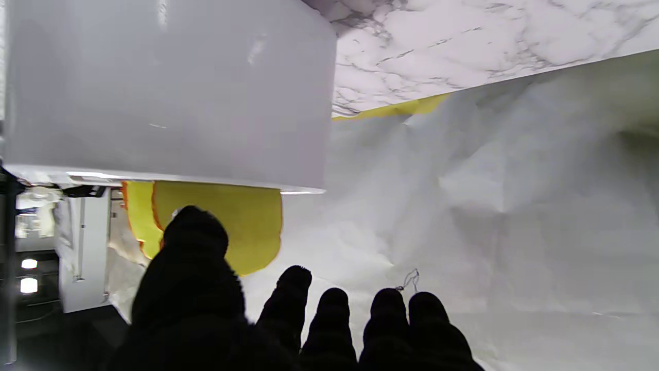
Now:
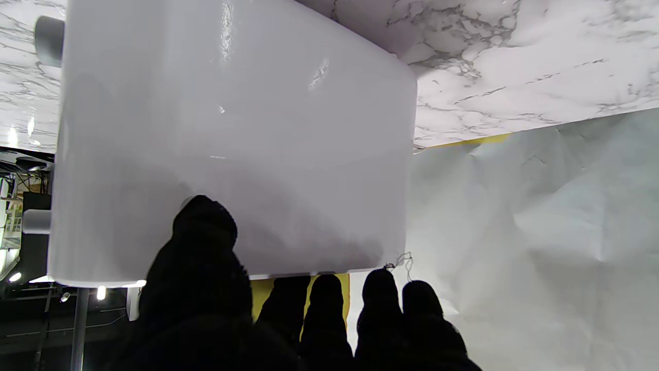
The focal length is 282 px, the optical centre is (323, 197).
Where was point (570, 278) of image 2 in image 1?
[478, 227]
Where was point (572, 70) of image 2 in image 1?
[460, 36]
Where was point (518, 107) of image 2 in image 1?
[428, 71]
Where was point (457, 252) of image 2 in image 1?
[392, 212]
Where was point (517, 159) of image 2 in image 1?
[442, 128]
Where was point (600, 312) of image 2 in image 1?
[499, 252]
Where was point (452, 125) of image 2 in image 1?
[379, 87]
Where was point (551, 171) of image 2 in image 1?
[468, 139]
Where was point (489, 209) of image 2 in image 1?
[419, 173]
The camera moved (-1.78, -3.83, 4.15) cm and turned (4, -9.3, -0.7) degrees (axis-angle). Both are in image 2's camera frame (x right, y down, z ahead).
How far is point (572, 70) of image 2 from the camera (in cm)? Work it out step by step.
In image 1: (460, 36)
Lens distortion: small
With the camera's turn undone = (460, 36) rotated by (-4, 9.3, 0.7) degrees = (517, 49)
Disparity in x = 517 - 572 = -55 px
Pixels from centre = 517 - 323 = 194 px
Depth = (focal length * move right - pixels from centre * move ahead) / disparity = (282 * (-1.78) - 194 * 4.15) / (-55) = (-501.96 - 805.1) / (-55) = -1307.06 / (-55) = 23.8 cm
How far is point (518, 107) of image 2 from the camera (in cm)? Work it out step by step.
In image 1: (428, 71)
Lens distortion: small
With the camera's turn undone = (428, 71) rotated by (-4, 9.3, 0.7) degrees = (481, 87)
Disparity in x = 481 - 518 = -37 px
Pixels from centre = 481 - 323 = 158 px
Depth = (focal length * move right - pixels from centre * move ahead) / disparity = (282 * (-1.78) - 158 * 4.15) / (-37) = (-501.96 - 655.7) / (-37) = -1157.66 / (-37) = 31.3 cm
